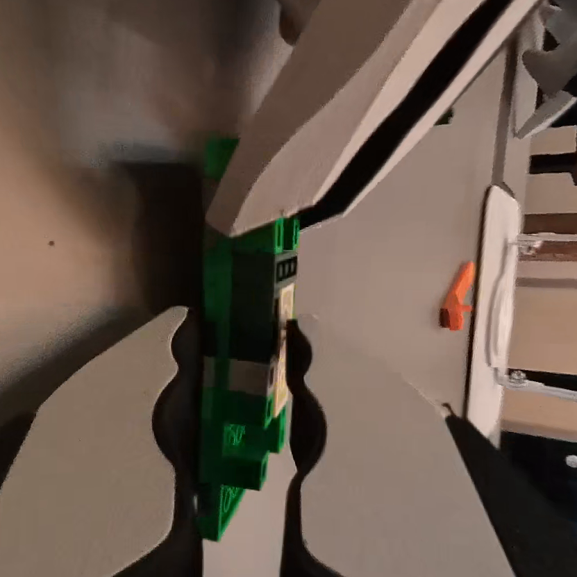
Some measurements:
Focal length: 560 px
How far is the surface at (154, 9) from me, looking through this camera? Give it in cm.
14 cm
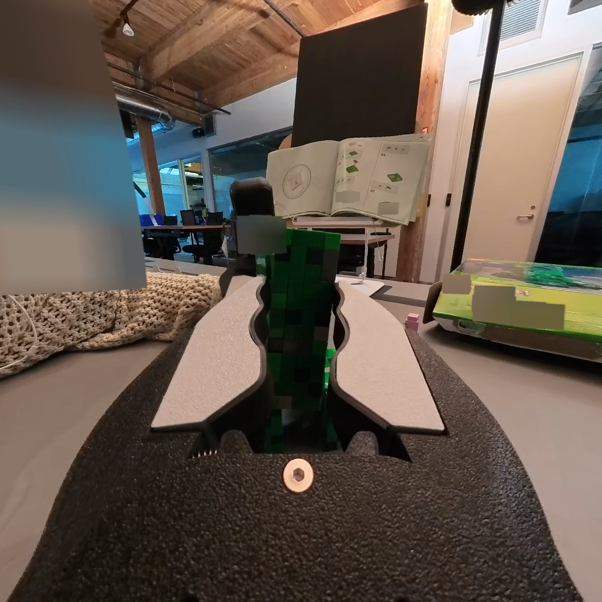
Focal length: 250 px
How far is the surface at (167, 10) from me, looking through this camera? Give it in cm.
321 cm
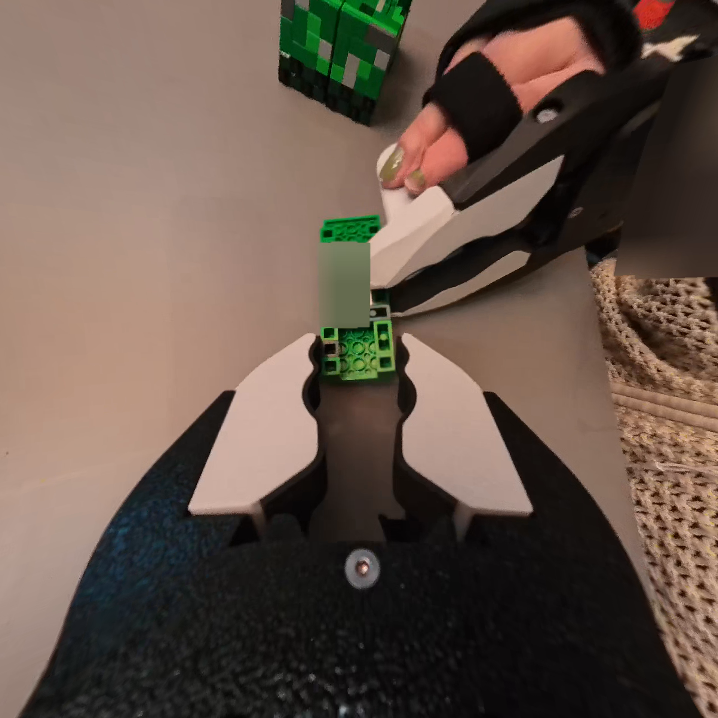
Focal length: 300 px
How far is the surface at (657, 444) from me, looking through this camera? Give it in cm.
19 cm
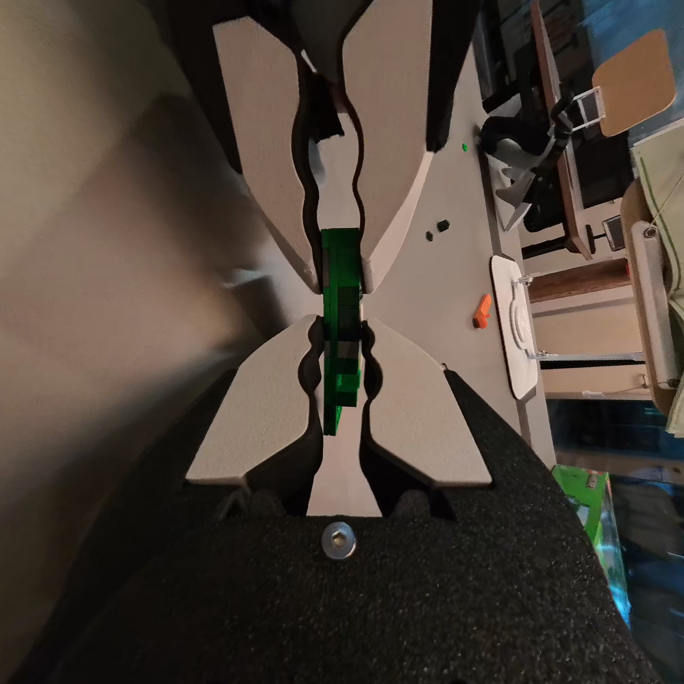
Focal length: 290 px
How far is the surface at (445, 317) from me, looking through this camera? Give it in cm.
31 cm
